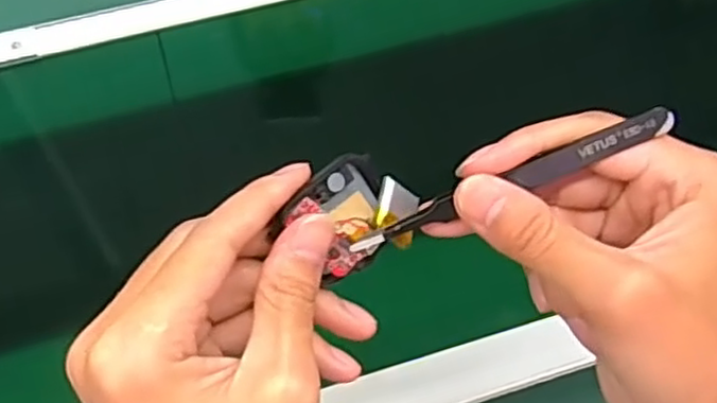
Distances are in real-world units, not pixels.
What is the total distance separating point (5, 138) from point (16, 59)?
86 mm

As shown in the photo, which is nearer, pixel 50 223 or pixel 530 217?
pixel 530 217

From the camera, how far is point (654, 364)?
0.24 m

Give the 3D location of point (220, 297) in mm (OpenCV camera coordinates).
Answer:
(-50, 35, 267)

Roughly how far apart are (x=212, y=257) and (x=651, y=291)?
0.456 ft

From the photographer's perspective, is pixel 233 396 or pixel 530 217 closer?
pixel 233 396

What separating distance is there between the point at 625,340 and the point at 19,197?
679 mm

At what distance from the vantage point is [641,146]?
10.14 inches

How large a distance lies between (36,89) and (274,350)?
0.61 m

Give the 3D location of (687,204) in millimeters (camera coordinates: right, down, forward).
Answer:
(112, 1, 251)

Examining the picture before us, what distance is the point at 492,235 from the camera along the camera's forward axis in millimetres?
255

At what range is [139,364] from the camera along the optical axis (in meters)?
0.22

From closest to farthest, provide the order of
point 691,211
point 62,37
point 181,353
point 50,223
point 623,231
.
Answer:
point 181,353 < point 691,211 < point 623,231 < point 62,37 < point 50,223

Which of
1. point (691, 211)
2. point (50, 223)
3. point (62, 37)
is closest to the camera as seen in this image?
point (691, 211)

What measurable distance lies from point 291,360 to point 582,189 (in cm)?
12.3

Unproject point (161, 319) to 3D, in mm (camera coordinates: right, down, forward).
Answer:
(-59, 36, 223)

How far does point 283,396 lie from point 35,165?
63.9 cm

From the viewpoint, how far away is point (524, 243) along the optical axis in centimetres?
25.0

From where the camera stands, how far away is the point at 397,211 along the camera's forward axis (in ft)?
0.91

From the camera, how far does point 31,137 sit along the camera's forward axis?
2.497 ft

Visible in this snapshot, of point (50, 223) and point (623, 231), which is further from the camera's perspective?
point (50, 223)

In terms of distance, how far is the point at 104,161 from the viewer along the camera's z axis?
3.122ft

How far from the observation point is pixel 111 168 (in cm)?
96.1
